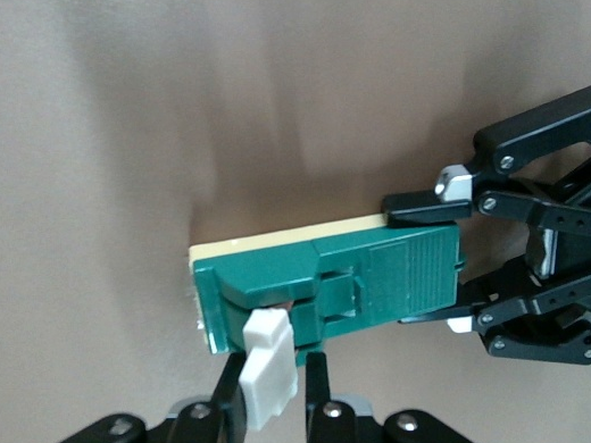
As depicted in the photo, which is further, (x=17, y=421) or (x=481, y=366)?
(x=481, y=366)

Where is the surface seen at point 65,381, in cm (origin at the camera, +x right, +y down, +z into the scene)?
(-11.1, 7.7, 21.3)

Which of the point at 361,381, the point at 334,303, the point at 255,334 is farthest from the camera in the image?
the point at 361,381

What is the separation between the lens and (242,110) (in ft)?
0.60

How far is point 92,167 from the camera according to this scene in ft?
0.59

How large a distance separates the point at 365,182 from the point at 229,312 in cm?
8.7

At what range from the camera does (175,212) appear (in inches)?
7.65

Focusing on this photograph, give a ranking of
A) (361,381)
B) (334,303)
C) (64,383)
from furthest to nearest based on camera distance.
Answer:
(361,381) → (64,383) → (334,303)

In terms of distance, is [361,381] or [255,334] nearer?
[255,334]

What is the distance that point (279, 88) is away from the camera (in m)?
0.18

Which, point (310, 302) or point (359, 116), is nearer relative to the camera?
point (310, 302)

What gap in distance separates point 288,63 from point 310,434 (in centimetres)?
13.9

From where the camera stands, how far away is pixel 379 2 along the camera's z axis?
7.07 inches

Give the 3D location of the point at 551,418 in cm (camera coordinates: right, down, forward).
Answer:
(18.2, 14.0, 30.4)

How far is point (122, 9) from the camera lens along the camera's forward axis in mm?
163

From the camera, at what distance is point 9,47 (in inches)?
6.30

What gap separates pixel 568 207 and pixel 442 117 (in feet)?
0.22

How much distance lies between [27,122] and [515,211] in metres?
0.20

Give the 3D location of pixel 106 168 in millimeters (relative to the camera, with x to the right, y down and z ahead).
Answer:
(-77, -22, 182)

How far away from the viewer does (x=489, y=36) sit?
7.65 inches

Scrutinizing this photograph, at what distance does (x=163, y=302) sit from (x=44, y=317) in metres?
0.05

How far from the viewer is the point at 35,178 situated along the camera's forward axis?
17.8 cm
